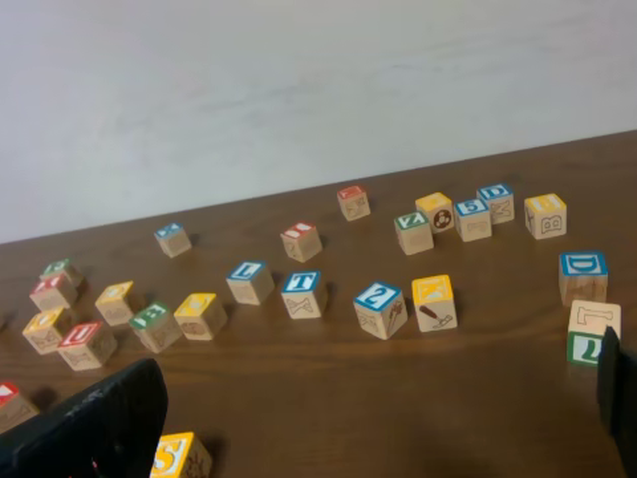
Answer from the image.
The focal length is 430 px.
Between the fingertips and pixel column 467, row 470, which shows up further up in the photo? The fingertips
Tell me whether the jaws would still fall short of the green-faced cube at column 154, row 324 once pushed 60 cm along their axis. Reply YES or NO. NO
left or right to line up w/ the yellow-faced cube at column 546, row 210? Right
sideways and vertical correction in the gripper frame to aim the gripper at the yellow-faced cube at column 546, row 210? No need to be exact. Right 16 cm, down 7 cm
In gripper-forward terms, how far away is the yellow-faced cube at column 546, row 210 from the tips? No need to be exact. 30 cm
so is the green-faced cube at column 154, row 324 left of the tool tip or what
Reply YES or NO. YES
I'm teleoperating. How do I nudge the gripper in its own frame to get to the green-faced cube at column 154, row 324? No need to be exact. Left 20 cm, down 16 cm, forward 24 cm
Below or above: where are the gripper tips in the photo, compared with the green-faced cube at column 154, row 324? Below
